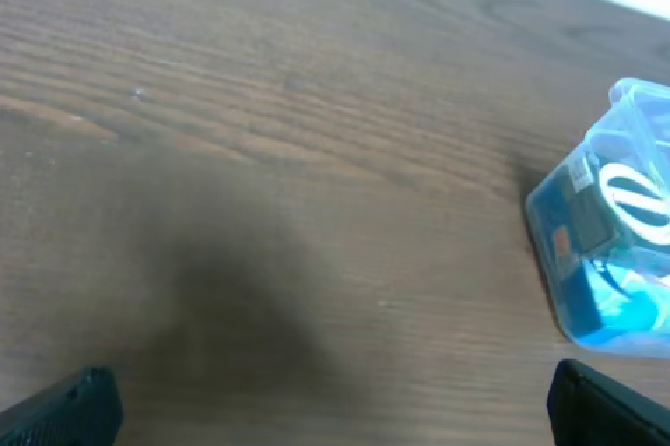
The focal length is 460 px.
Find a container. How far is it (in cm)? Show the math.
Pixel: (648, 209)
Edge pixels: (646, 83), (646, 354)
Apparent size = 354 − 83 = 271 px
True size ≈ 15.4 cm
Distance from the camera = focal length × true size / apparent size = 460 × 15.4 / 271 = 26.1 cm
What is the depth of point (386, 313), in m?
0.238
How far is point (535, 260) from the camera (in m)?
0.290
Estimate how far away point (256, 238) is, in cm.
23.9
